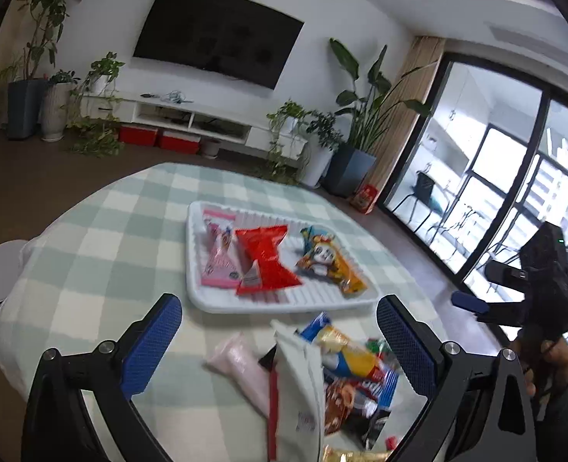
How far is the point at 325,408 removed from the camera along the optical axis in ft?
0.526

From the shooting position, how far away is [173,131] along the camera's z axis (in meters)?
1.721

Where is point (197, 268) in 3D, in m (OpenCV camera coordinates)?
(-0.099, 0.043, 0.259)

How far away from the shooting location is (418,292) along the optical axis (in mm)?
468

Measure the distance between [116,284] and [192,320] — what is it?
0.315 ft

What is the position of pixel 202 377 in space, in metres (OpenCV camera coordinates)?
(-0.072, 0.133, 0.177)

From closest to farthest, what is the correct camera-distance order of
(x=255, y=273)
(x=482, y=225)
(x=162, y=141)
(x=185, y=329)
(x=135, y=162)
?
1. (x=185, y=329)
2. (x=255, y=273)
3. (x=135, y=162)
4. (x=162, y=141)
5. (x=482, y=225)

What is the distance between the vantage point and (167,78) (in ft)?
5.113

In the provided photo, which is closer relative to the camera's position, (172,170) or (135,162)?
(172,170)

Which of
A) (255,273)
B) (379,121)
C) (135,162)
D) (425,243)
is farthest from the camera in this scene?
(425,243)

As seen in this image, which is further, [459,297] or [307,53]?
[307,53]

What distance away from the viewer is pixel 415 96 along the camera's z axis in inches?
82.58

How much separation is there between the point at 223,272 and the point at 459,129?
12.337 ft

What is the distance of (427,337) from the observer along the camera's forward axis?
0.072 m

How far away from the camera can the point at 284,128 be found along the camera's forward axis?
1.943 metres

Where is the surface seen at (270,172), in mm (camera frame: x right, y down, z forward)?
(-122, -525, 2098)

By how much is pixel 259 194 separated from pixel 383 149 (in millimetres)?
2394

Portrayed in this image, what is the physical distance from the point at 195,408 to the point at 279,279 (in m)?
0.172

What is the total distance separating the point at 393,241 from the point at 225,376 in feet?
7.261

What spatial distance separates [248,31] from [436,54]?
216.1 centimetres

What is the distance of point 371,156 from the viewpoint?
2.267 metres

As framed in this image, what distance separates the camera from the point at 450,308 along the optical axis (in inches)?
59.00

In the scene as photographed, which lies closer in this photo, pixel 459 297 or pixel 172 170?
pixel 459 297
